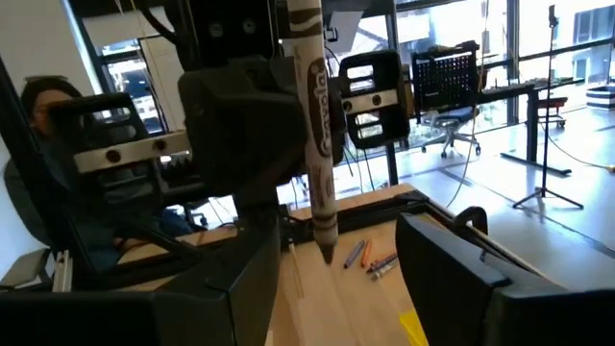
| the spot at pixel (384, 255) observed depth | 0.578 m |
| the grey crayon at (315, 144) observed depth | 0.093 m |
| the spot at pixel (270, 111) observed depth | 0.104 m |
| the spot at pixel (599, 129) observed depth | 3.403 m |
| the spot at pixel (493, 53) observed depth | 3.641 m |
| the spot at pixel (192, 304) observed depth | 0.044 m |
